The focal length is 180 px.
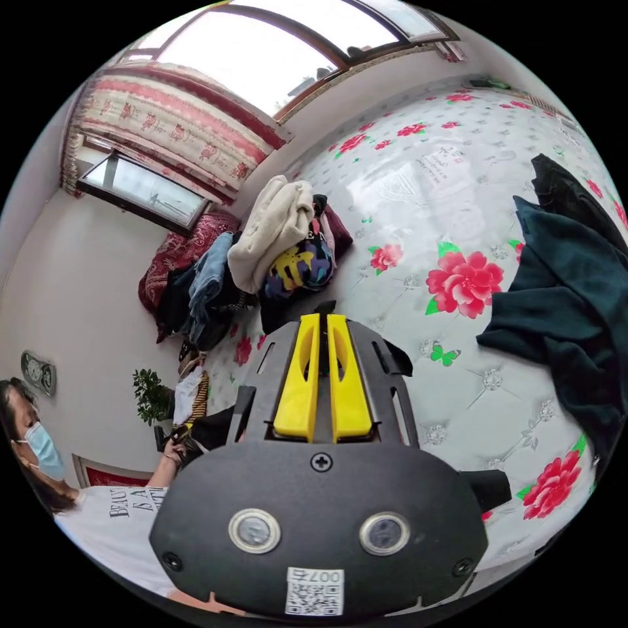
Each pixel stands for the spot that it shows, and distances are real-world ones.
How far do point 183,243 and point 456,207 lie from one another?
2143mm

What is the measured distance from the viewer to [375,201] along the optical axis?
547mm

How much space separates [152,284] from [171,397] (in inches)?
40.29

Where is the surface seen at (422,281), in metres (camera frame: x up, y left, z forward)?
(0.085, -0.243, 0.369)

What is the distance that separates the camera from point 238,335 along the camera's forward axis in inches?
36.40

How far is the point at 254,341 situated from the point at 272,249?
47.3 centimetres

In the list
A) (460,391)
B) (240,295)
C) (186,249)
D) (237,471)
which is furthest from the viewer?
(186,249)

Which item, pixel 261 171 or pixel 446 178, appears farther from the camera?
pixel 261 171

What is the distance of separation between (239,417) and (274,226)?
1.411ft

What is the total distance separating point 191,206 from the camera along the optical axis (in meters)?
1.59

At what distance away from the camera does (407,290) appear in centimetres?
38.9

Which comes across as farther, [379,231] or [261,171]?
[261,171]

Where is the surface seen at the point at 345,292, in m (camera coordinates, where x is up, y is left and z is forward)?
(0.078, -0.086, 0.515)

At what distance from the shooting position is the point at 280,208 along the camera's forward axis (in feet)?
1.34

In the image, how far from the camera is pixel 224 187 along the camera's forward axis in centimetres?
138.1

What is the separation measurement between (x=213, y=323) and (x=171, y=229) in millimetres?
1313

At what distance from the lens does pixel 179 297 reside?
2.844ft

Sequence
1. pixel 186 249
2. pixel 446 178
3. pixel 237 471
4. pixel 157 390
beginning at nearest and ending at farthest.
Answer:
pixel 237 471 → pixel 446 178 → pixel 157 390 → pixel 186 249

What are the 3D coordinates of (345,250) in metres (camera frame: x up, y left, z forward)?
(0.220, -0.097, 0.561)

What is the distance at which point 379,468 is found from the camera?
41mm

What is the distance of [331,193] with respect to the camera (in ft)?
2.49

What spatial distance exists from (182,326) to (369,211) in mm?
1235
